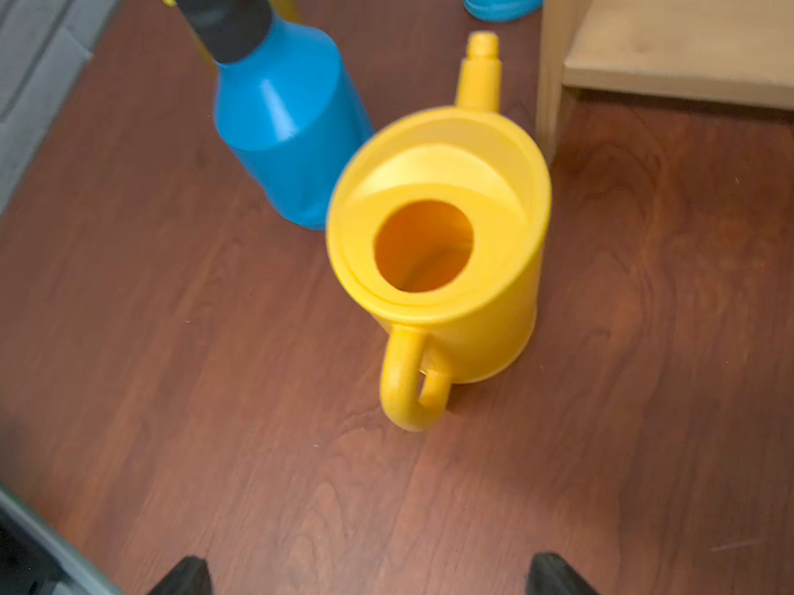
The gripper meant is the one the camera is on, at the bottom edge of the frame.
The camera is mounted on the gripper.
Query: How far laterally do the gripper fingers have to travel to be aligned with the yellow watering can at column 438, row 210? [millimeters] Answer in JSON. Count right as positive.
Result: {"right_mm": 30}
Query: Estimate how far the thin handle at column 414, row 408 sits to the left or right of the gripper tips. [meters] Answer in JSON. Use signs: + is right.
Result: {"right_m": 0.018}
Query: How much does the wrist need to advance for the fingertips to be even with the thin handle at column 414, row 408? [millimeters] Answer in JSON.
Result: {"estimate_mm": 96}
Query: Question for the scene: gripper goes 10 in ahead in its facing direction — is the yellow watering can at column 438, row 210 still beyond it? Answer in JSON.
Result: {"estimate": false}
